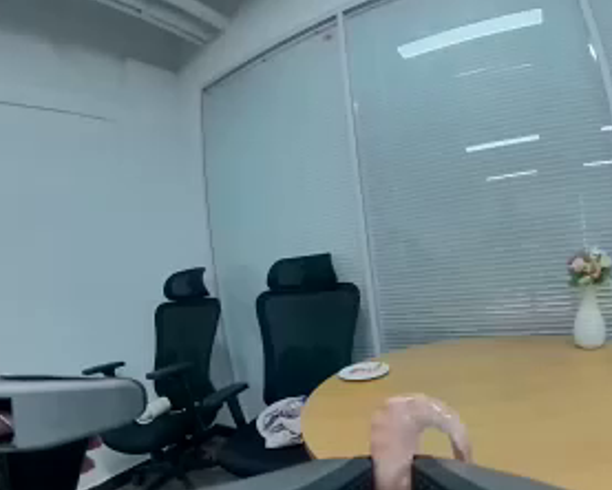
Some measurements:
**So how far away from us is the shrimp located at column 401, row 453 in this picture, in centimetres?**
Approximately 10 centimetres.

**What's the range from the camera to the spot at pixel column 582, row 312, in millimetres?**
Approximately 764 millimetres.

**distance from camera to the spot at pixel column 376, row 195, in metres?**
Approximately 1.46 metres.

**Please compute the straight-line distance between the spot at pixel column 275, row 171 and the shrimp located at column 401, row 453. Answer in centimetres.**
Approximately 179 centimetres.

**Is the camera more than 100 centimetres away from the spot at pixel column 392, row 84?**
Yes.

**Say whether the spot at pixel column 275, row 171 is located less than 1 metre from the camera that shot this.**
No.

